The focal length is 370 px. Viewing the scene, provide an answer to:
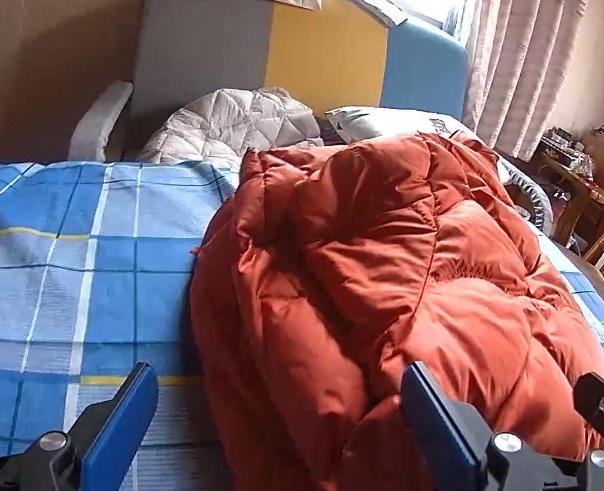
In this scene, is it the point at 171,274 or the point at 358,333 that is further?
the point at 171,274

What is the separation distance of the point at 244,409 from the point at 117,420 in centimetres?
11.0

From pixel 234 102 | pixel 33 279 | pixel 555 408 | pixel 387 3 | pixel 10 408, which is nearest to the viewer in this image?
pixel 555 408

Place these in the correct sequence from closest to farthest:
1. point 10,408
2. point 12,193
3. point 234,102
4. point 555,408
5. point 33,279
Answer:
point 555,408
point 10,408
point 33,279
point 12,193
point 234,102

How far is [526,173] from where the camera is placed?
158.1cm

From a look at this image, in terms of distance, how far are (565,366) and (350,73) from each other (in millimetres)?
1055

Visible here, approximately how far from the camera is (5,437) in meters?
0.137

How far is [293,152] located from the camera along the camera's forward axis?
0.271 m

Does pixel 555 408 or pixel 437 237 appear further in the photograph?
pixel 437 237

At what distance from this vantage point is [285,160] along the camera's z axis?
26.8 cm

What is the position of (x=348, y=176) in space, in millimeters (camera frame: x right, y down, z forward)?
(30, -43, 231)

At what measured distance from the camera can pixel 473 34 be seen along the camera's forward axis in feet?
3.651

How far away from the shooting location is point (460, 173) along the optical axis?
10.11 inches

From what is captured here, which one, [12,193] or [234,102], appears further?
[234,102]

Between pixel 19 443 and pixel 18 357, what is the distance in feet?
0.210

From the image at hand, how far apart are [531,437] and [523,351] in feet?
0.125

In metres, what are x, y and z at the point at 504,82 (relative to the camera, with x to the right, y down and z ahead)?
(0.829, -0.673, 1.243)

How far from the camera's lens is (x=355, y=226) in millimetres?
215

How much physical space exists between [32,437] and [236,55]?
99.4 centimetres

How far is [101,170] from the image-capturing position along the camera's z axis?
403 mm

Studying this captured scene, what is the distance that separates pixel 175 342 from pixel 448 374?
18.1cm

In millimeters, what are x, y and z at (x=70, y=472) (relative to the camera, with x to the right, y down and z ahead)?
(-49, 48, 56)

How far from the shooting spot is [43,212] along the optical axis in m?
0.308
